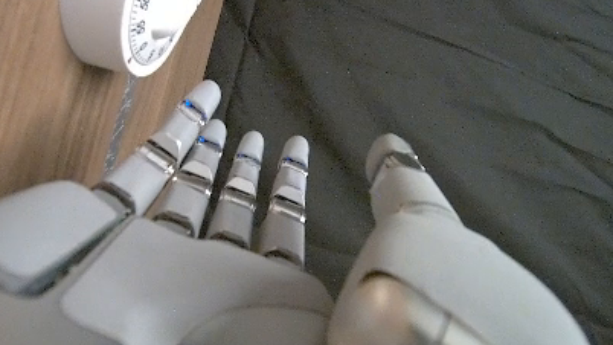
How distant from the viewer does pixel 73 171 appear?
190mm

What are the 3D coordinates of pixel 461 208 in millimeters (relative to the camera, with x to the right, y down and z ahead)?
(254, 55, 618)

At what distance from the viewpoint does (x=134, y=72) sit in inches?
6.87

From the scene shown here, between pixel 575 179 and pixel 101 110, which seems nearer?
pixel 101 110

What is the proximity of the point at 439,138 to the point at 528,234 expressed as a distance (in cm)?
21.3

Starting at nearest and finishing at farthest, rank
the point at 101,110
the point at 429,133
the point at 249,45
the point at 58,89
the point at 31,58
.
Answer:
the point at 31,58
the point at 58,89
the point at 101,110
the point at 249,45
the point at 429,133

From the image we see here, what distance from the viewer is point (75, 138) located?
18.3cm

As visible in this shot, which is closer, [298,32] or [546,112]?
[298,32]

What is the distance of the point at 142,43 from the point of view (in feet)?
0.559

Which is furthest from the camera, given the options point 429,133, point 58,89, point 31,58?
point 429,133

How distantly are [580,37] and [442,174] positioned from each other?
0.364 metres

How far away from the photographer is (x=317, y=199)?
22.14 inches

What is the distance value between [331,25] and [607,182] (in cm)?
55.4

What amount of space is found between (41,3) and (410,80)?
567mm

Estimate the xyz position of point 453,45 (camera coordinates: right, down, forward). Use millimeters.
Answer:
(253, -208, 638)

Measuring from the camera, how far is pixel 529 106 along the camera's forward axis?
0.666 meters

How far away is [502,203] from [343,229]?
28.1 cm

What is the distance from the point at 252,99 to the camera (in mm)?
545

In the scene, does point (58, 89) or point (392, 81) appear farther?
point (392, 81)

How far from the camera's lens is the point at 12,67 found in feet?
0.409

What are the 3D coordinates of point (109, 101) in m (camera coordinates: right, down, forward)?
(-0.136, -0.045, 0.215)

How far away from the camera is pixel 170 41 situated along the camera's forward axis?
194 millimetres

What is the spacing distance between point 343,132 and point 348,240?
164mm
